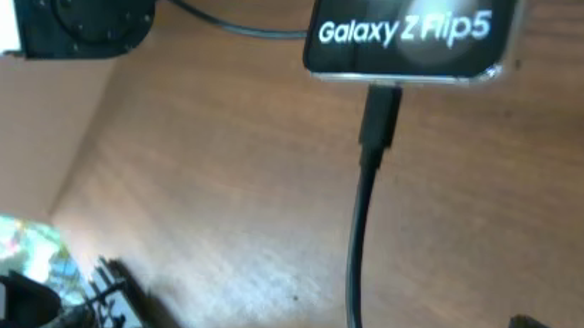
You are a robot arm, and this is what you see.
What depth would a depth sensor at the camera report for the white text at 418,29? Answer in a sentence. Along the camera's viewing axis, the white text at 418,29 is 4.9 inches out.
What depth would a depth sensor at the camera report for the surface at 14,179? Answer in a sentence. Along the camera's viewing axis, the surface at 14,179 is 33.2 inches out.
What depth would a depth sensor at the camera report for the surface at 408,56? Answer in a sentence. Along the camera's viewing axis, the surface at 408,56 is 4.9 inches out.
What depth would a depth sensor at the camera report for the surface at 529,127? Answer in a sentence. Along the camera's viewing axis, the surface at 529,127 is 10.2 inches out.
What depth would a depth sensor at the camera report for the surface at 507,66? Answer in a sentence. Along the camera's viewing axis, the surface at 507,66 is 4.3 inches out.
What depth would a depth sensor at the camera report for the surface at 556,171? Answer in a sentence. Along the camera's viewing axis, the surface at 556,171 is 9.5 inches out.
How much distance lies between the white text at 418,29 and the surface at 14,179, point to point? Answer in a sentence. The straight-line distance between the white text at 418,29 and the surface at 14,179 is 35.4 inches.
